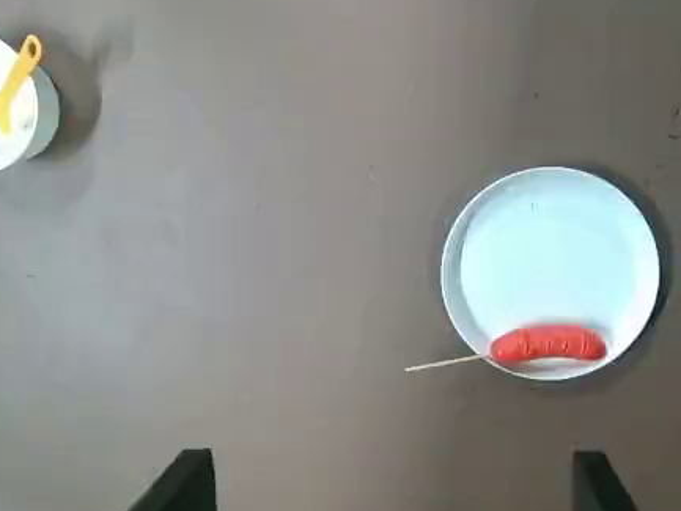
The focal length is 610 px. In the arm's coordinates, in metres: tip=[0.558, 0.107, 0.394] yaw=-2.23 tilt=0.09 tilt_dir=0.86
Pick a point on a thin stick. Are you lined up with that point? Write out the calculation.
Thin stick: pixel (472, 357)
Spot straight below the gripper: (460, 256)
Error right in the picture ≈ 0.011 m
Error up in the picture ≈ -0.091 m
Picture right, in the arm's axes = (cos(yaw), sin(yaw)) = (cos(-2.23), sin(-2.23)) = (-0.612, -0.790)
Picture up, in the arm's axes = (-sin(yaw), cos(yaw)) = (0.790, -0.612)
Move = error right · picture right + error up · picture up = 0.011 · (-0.612, -0.790) + (-0.091) · (0.790, -0.612) = (-0.079, 0.047) m
Target = tip + move = (0.558, 0.107) + (-0.079, 0.047) = (0.479, 0.154) m
Length of the move = √((-0.079)² + 0.047²) = 0.092 m
Lined up (within 0.02 m)? 0.092 ≥ 0.02, so no
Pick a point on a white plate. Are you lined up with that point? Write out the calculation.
White plate: pixel (549, 247)
Spot straight below the gripper: (460, 256)
Error right in the picture ≈ 0.077 m
Error up in the picture ≈ 0.008 m
Picture right, in the arm's axes = (cos(yaw), sin(yaw)) = (cos(-2.23), sin(-2.23)) = (-0.612, -0.790)
Picture up, in the arm's axes = (-sin(yaw), cos(yaw)) = (0.790, -0.612)
Move = error right · picture right + error up · picture up = 0.077 · (-0.612, -0.790) + 0.008 · (0.790, -0.612) = (-0.041, -0.066) m
Target = tip + move = (0.558, 0.107) + (-0.041, -0.066) = (0.517, 0.041) m
Length of the move = √((-0.041)² + (-0.066)²) = 0.078 m
Lined up (within 0.02 m)? 0.078 ≥ 0.02, so no
